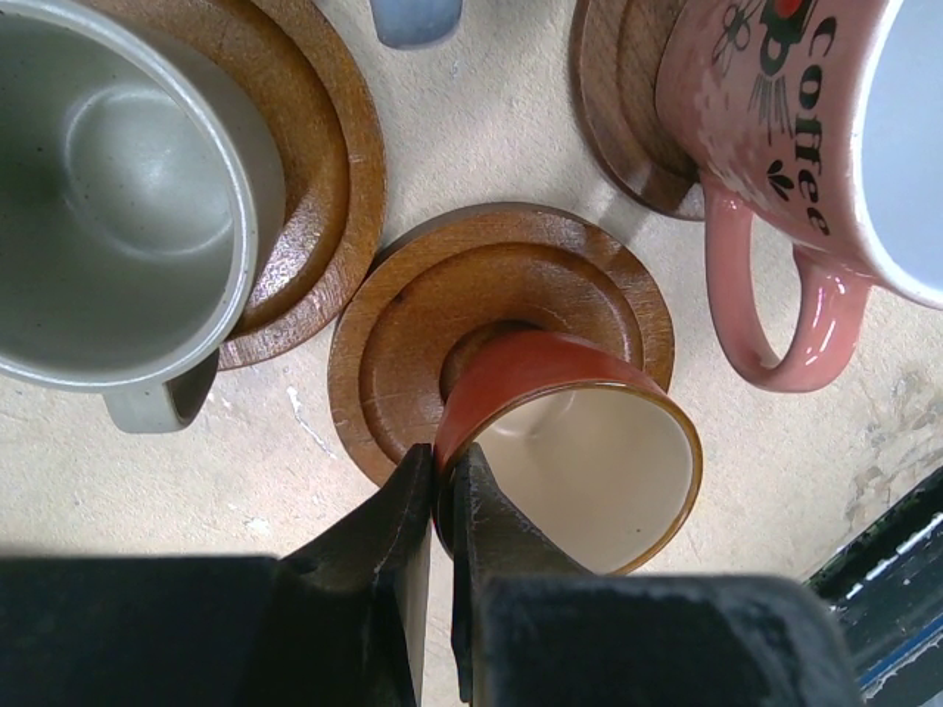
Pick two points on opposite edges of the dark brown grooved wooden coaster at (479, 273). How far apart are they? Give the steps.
Actual size: about 9.9 cm
Edges: (329, 377), (648, 271)
Size in the image = sqrt((648 - 329)^2 + (377 - 271)^2) = 336 px
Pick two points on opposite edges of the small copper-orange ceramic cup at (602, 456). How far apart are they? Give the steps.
Actual size: about 6.3 cm
Edges: (438, 431), (700, 472)
Size in the image = sqrt((700 - 438)^2 + (472 - 431)^2) = 265 px
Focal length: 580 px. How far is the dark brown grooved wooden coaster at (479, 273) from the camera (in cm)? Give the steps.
Distance from the camera = focal length * actual size / size in the image = 580 * 9.9 / 336 = 17.1 cm
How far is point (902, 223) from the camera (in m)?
0.084
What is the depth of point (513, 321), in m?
0.173
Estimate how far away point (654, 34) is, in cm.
14.6
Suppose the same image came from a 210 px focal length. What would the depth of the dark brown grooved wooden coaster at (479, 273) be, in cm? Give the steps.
Distance from the camera = focal length * actual size / size in the image = 210 * 9.9 / 336 = 6.2 cm
